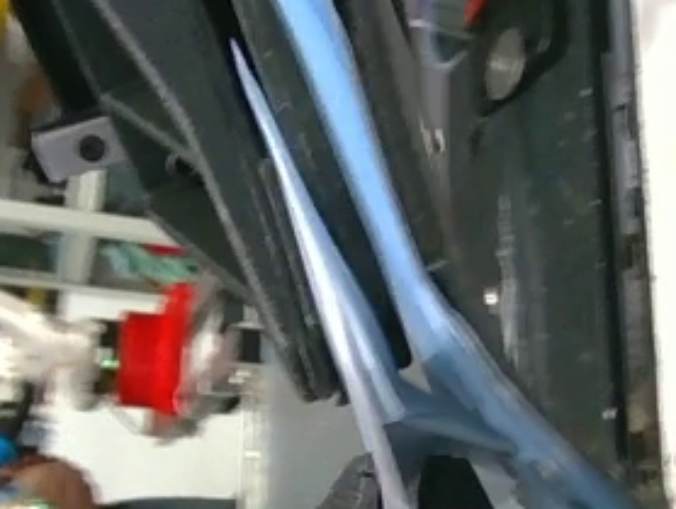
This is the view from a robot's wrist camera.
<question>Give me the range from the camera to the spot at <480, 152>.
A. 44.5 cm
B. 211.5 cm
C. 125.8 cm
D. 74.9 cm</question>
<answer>A</answer>
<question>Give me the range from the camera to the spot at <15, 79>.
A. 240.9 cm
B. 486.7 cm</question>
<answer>A</answer>
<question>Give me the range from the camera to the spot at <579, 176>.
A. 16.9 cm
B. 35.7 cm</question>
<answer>B</answer>
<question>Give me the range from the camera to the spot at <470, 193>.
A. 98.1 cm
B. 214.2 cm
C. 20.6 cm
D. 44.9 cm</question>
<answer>D</answer>
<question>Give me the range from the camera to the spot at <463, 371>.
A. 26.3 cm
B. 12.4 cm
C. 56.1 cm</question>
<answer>B</answer>
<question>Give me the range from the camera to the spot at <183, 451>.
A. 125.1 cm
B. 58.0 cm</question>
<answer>A</answer>
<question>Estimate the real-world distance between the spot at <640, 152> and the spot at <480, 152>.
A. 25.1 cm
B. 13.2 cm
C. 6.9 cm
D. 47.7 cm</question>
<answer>B</answer>
